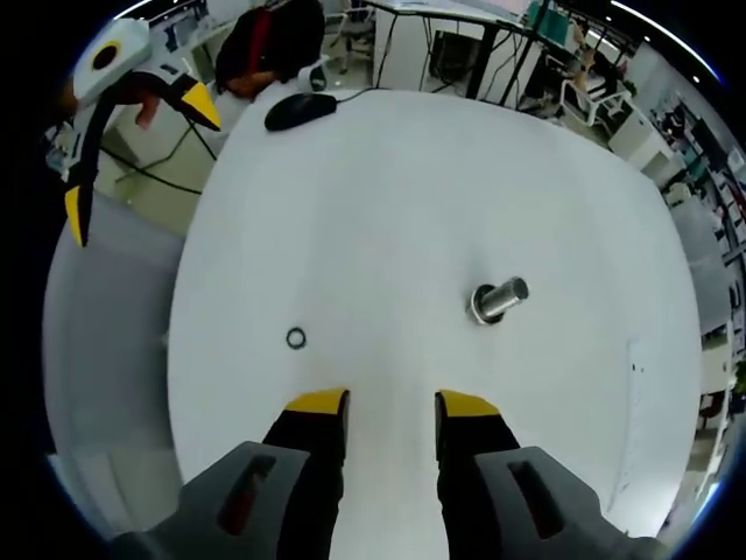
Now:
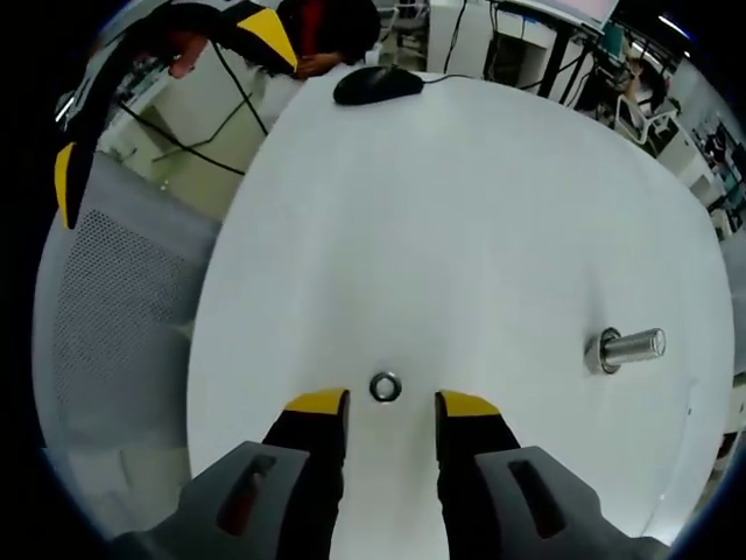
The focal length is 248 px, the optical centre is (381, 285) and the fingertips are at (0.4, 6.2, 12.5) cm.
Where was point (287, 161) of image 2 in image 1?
[231, 186]
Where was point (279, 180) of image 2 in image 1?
[225, 202]
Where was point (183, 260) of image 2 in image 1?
[157, 272]
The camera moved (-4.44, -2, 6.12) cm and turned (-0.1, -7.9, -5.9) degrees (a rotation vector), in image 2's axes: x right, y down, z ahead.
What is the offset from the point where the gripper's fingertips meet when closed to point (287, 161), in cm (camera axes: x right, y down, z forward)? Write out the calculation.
Match in image 1: (231, 186)
Lens distortion: too large to triangulate
Estimated depth ≈ 20.7 cm
Right of the camera ≈ -9.2 cm
Down from the camera ≈ -12.1 cm
Offset = (right, down, depth) - fingertips = (-9.2, -12.1, 20.7) - (0.4, 6.2, 12.5) = (-9.6, -18.3, 8.2) cm
If I closed now, would that point be between the fingertips? no
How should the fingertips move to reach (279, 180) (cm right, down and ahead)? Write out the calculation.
Match in image 1: (225, 202)
Lens distortion: too large to triangulate
Estimated depth ≈ 19.9 cm
Right of the camera ≈ -9.4 cm
Down from the camera ≈ -9.7 cm
Offset = (right, down, depth) - fingertips = (-9.4, -9.7, 19.9) - (0.4, 6.2, 12.5) = (-9.8, -15.9, 7.4) cm
If I closed now, would that point be between the fingertips? no
